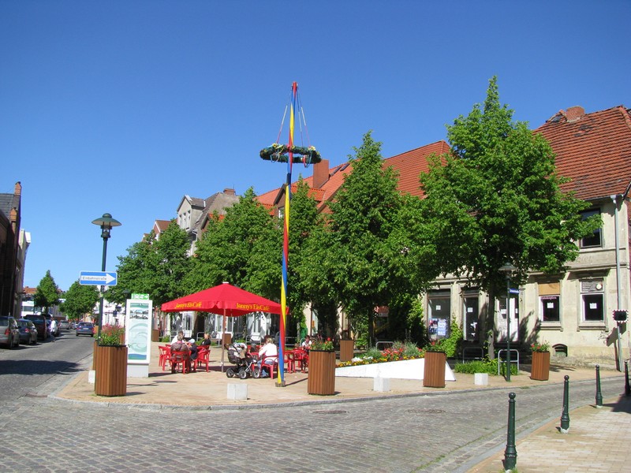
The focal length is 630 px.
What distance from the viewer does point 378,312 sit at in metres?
36.9

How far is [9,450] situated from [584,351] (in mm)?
24599

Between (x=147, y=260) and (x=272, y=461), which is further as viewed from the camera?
(x=147, y=260)

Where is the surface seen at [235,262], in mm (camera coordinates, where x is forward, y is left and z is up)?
(36281, 4616, -1524)

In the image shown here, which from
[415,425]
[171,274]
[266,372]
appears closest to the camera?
[415,425]

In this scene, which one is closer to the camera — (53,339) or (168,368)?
(168,368)

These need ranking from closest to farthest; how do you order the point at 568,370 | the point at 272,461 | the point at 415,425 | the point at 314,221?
1. the point at 272,461
2. the point at 415,425
3. the point at 568,370
4. the point at 314,221

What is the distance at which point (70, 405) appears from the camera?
41.9 ft

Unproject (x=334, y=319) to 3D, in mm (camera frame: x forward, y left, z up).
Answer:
(31828, -977, -4209)

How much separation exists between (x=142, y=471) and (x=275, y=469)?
1540mm

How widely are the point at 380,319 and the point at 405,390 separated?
67.0 ft

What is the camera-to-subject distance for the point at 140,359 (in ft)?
60.6

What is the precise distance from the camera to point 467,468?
26.3ft

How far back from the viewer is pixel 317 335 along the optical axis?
3506 cm

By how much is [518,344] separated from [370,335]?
7835 mm

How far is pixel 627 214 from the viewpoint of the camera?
2648 cm

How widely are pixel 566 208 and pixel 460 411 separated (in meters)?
11.1

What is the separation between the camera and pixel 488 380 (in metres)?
20.3

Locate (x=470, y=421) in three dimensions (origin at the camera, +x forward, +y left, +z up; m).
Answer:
(12.01, -2.96, -3.53)

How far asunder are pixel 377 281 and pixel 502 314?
8.60 m

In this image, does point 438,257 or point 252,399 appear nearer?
point 252,399

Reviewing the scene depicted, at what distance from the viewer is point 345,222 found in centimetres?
2669

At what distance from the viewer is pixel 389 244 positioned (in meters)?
25.2
